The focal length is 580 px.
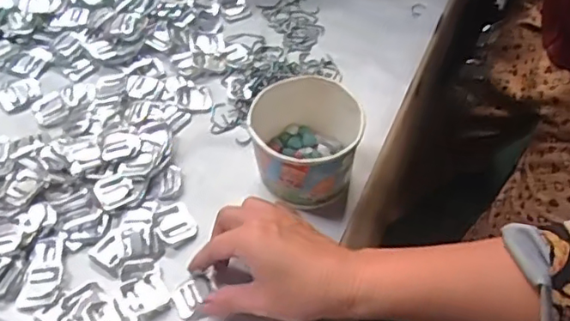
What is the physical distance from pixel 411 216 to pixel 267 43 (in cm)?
77.4

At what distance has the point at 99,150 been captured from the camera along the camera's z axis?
51.7cm

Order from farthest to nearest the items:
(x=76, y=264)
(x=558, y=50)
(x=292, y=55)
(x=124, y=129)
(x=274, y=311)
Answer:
(x=558, y=50)
(x=292, y=55)
(x=124, y=129)
(x=76, y=264)
(x=274, y=311)

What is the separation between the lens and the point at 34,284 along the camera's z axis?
44.8 centimetres

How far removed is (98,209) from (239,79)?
19.0cm

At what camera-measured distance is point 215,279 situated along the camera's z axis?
45.5cm

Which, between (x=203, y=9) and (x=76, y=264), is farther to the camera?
(x=203, y=9)

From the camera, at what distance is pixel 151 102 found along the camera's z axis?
55.9cm

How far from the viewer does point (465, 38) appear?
66.6 centimetres

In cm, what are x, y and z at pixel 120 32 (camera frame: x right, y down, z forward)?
(-17.3, -13.6, 60.9)

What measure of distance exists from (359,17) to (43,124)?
1.160 ft

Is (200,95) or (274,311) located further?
(200,95)

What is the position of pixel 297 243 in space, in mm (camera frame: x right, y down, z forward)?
(9, 56, 392)

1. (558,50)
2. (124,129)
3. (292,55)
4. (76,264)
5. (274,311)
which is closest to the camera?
(274,311)

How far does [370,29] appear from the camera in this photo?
2.076ft

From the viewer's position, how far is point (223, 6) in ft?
2.157

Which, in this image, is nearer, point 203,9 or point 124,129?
point 124,129

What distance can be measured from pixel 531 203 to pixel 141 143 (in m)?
0.501

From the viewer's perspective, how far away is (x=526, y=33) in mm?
831

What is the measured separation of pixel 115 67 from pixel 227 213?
0.244m

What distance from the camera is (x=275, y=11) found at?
66.0cm

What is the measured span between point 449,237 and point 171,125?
962 millimetres

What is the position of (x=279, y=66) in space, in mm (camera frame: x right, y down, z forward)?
(-5, -95, 579)
